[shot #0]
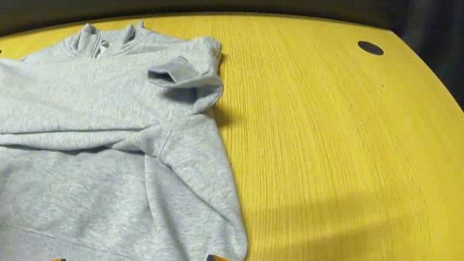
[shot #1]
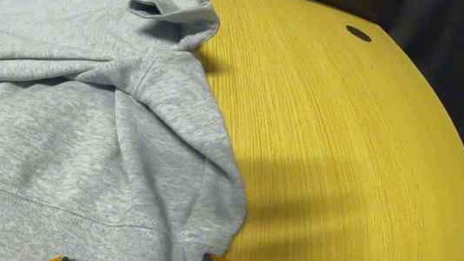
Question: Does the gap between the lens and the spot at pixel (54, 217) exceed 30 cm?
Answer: Nope.

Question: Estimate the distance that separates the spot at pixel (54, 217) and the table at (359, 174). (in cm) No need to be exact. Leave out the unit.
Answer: 24

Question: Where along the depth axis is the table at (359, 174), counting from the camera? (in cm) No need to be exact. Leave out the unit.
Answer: 23

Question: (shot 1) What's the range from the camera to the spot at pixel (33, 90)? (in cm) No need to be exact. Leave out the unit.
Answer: 18

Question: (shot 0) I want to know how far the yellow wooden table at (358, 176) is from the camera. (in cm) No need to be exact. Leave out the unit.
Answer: 27

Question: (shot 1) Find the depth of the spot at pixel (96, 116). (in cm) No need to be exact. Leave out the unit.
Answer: 18

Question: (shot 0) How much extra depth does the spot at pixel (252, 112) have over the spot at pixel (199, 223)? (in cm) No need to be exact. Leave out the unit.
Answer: 11

